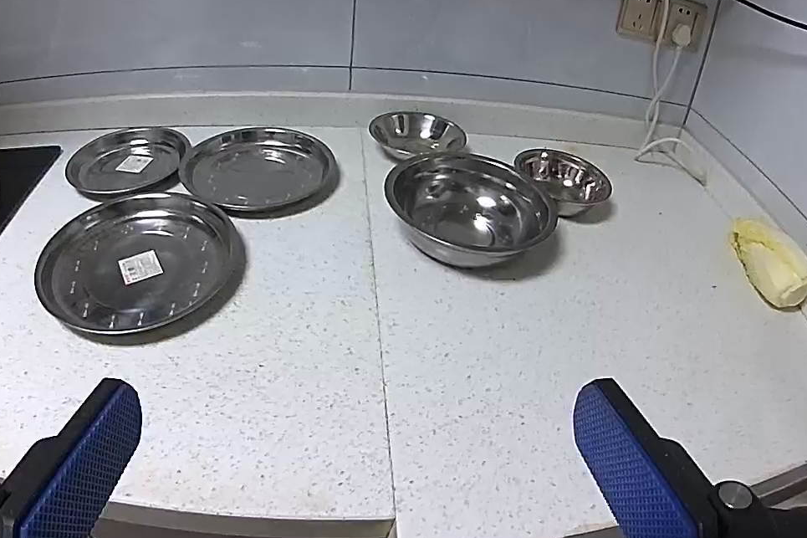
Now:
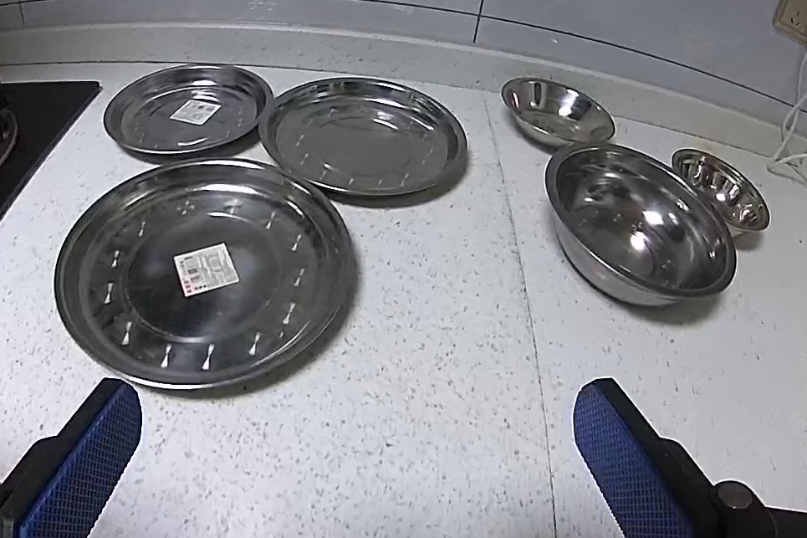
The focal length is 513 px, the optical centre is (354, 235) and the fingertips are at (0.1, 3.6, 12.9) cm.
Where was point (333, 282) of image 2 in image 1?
[228, 268]
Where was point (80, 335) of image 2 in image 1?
[55, 312]
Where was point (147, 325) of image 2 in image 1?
[100, 304]
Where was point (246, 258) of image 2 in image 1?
[168, 258]
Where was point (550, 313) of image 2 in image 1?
[392, 280]
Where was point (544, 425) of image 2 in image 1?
[380, 351]
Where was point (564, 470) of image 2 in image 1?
[396, 381]
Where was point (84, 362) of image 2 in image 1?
[58, 330]
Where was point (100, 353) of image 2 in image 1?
[68, 322]
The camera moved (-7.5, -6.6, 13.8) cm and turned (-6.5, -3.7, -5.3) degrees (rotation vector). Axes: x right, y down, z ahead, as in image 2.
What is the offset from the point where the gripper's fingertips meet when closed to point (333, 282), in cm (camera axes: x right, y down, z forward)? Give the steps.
Same point in image 1: (228, 268)
Lens distortion: small
With the camera's turn undone = (228, 268) rotated by (6.5, 3.7, 5.3) degrees = (263, 200)
Parallax in y = 200 − 282 = -82 px
Pixels from centre = 200 − 235 = -35 px
Depth = (focal length × move down − pixels from centre × move ahead) / parallax = (513 × (-6.6) − (-35) × 13.8) / (-82) = (-3385.8 − (-483)) / (-82) = -2902.8 / (-82) = 35.4 cm
Right of the camera = (x − centre x) × depth / focal length = (333 − 354) × 35.4 / 513 = -1.4 cm
Down from the camera = (y − centre y) × depth / focal length = (282 − 235) × 35.4 / 513 = 3.2 cm
From the fingertips = (right, down, depth) − fingertips = (-1.4, 3.2, 35.4) − (0.1, 3.6, 12.9) = (-1.5, -0.4, 22.5) cm
Between the fingers? no
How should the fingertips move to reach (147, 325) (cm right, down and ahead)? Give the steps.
Same point in image 1: (100, 304)
Lens distortion: large, but it mostly cancels out here
With the camera's turn undone = (100, 304) rotated by (6.5, 3.7, 5.3) degrees = (139, 223)
Parallax in y = 223 − 325 = -102 px
Pixels from centre = 223 − 235 = -12 px
Depth = (focal length × move down − pixels from centre × move ahead) / parallax = (513 × (-6.6) − (-12) × 13.8) / (-102) = (-3385.8 − (-165.6)) / (-102) = -3220.2 / (-102) = 31.6 cm
Right of the camera ≈ -13.7 cm
Down from the camera ≈ 6.0 cm
From the fingertips = (right, down, depth) − fingertips = (-13.7, 6.0, 31.6) − (0.1, 3.6, 12.9) = (-13.8, 2.4, 18.7) cm
Between the fingers? no
